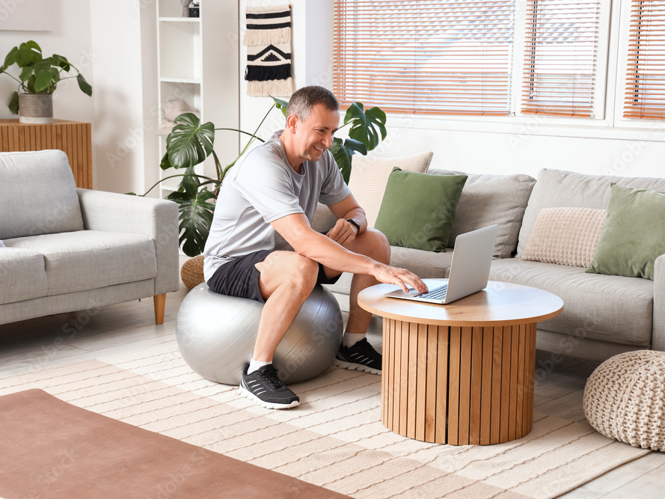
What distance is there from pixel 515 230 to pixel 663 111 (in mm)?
978

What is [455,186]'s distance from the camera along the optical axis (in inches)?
153

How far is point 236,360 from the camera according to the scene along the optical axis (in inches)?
121

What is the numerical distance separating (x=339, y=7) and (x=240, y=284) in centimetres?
291

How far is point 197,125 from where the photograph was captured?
15.4 ft

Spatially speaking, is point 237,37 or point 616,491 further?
point 237,37

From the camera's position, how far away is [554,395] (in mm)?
3138

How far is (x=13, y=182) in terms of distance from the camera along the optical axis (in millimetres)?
4007

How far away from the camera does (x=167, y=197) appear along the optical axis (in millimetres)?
4665

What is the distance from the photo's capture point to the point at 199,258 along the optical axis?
4877 millimetres

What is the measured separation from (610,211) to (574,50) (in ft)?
4.14

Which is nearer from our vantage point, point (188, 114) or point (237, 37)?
point (188, 114)

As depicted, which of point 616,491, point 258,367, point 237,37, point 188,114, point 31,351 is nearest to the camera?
point 616,491

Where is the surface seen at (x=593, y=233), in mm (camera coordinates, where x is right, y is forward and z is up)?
(1120, 3495, 67)

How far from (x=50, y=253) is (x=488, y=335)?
201 centimetres

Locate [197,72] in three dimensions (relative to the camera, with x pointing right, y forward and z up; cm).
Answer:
(-100, 608, 131)

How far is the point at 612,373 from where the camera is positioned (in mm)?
2618

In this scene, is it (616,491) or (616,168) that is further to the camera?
(616,168)

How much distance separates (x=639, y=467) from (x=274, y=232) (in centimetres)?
154

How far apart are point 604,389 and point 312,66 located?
3.37 meters

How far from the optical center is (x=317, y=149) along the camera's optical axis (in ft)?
10.0

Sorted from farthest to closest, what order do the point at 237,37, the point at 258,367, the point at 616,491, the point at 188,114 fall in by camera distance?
the point at 237,37 > the point at 188,114 > the point at 258,367 > the point at 616,491

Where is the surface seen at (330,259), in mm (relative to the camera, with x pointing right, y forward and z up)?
(-8, 2876, -34)
